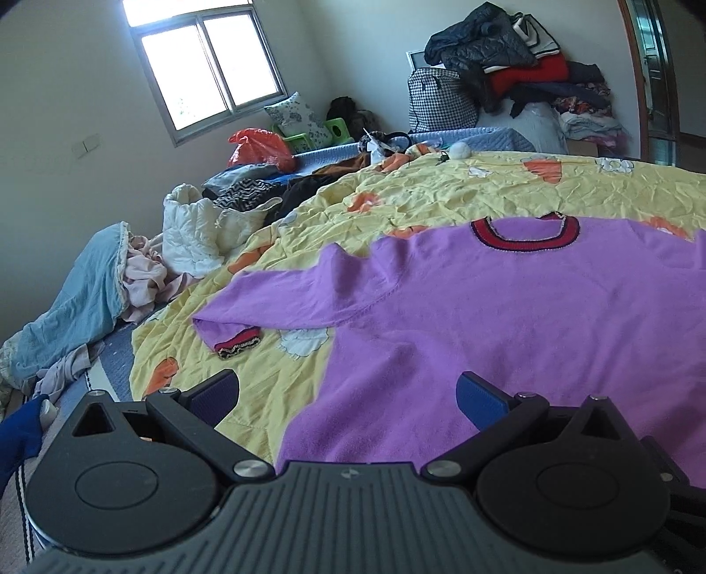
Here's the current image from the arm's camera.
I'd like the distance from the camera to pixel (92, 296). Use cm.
about 69.3 centimeters
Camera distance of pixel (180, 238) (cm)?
about 71.7 centimeters
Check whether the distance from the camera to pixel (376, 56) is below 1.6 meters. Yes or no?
no
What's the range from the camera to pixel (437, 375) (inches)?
about 11.5 inches
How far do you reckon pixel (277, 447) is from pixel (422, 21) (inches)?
about 111.6 inches
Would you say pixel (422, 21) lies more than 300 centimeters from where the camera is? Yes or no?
no
